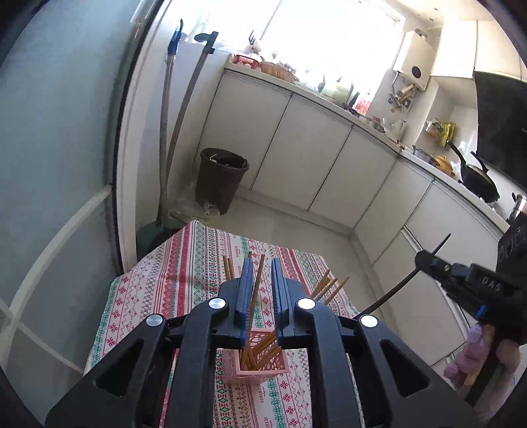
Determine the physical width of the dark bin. 21.3 centimeters
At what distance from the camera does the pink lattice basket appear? 24.0 centimeters
